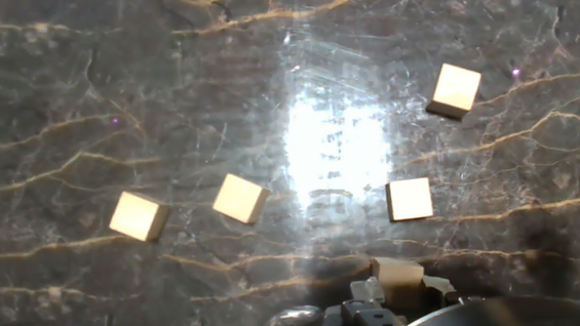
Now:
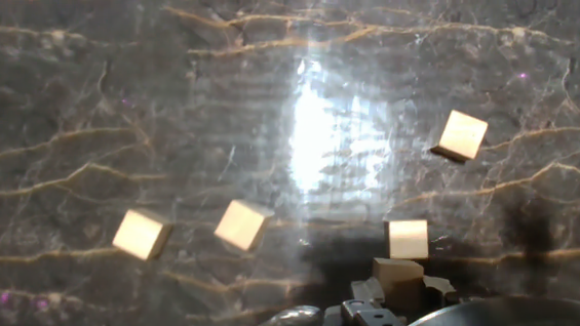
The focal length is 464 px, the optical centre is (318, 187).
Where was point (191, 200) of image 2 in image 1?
[186, 181]
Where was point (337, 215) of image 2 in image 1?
[336, 184]
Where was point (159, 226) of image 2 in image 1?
[155, 206]
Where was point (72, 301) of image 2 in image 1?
[72, 294]
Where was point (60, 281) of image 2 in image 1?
[58, 274]
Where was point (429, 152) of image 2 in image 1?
[424, 112]
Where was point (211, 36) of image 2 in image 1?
[194, 15]
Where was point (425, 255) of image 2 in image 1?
[430, 215]
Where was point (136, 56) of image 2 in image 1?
[120, 42]
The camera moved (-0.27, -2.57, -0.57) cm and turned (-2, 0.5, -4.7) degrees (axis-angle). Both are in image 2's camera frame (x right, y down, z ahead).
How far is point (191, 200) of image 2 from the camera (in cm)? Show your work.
Match in image 1: (186, 181)
Lens distortion: small
Corrected for the turn = (186, 181) rotated by (2, -0.5, 4.7) degrees = (183, 154)
Parallax in y = 154 - 200 = -46 px
Pixels from centre = 154 - 187 = -33 px
Depth = (focal length * move down - pixels from centre * move ahead) / parallax = (464 * (-2.57) - (-33) * (-0.57)) / (-46) = (-1192.48 - 18.81) / (-46) = -1211.29 / (-46) = 26.3 cm
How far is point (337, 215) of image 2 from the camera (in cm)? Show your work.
Match in image 1: (336, 184)
Lens distortion: small
Corrected for the turn = (336, 184) rotated by (2, -0.5, 4.7) degrees = (333, 169)
Parallax in y = 169 - 215 = -46 px
Pixels from centre = 169 - 187 = -18 px
Depth = (focal length * move down - pixels from centre * move ahead) / parallax = (464 * (-2.57) - (-18) * (-0.57)) / (-46) = (-1192.48 - 10.26) / (-46) = -1202.74 / (-46) = 26.1 cm
